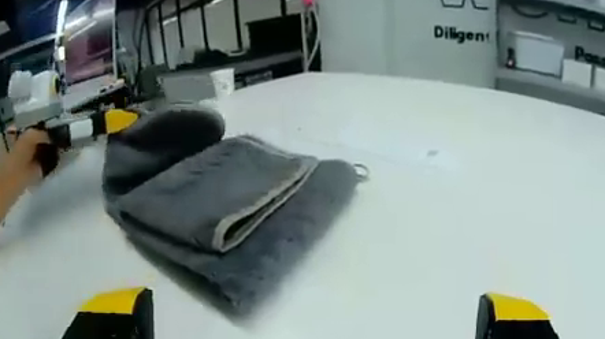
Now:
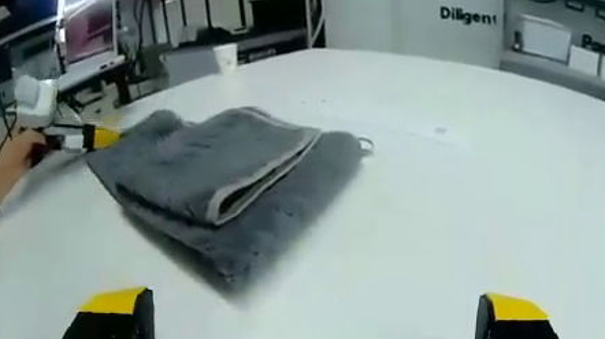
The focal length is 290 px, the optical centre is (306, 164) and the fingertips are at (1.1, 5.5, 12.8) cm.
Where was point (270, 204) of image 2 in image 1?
[271, 231]
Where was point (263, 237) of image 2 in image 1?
[265, 262]
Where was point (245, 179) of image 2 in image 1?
[248, 208]
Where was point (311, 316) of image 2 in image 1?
[313, 336]
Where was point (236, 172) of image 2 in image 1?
[238, 201]
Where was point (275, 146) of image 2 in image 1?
[274, 175]
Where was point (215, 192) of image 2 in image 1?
[220, 221]
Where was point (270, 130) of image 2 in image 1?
[268, 159]
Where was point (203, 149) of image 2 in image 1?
[204, 178]
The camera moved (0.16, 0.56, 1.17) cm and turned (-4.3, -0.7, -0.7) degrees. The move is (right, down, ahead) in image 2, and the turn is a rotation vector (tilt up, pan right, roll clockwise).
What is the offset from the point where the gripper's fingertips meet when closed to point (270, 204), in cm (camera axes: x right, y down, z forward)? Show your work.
Match in image 1: (271, 231)
Lens distortion: small
With the camera's turn undone = (271, 231) rotated by (4.3, 0.7, 0.7) degrees = (274, 208)
Shift in x = 274 - 270 = 4 px, too small to triangulate
Depth ≈ 19.1 cm
Right of the camera = (x - centre x) * depth / focal length = (270 - 306) * 19.1 / 290 = -2.4 cm
Down from the camera = (y - centre y) * depth / focal length = (204 - 164) * 19.1 / 290 = 2.6 cm
Offset = (right, down, depth) - fingertips = (-2.4, 2.6, 19.1) - (1.1, 5.5, 12.8) = (-3.5, -2.9, 6.3) cm
Between the fingers? no
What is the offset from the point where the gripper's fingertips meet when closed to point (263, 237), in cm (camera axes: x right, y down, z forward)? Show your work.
Match in image 1: (265, 262)
Lens distortion: small
With the camera's turn undone = (265, 262) rotated by (4.3, 0.7, 0.7) degrees = (268, 238)
Shift in x = 268 - 263 = 5 px, too small to triangulate
Depth ≈ 17.1 cm
Right of the camera = (x - centre x) * depth / focal length = (263 - 306) * 17.1 / 290 = -2.5 cm
Down from the camera = (y - centre y) * depth / focal length = (237 - 164) * 17.1 / 290 = 4.3 cm
Offset = (right, down, depth) - fingertips = (-2.5, 4.3, 17.1) - (1.1, 5.5, 12.8) = (-3.6, -1.2, 4.3) cm
Between the fingers? no
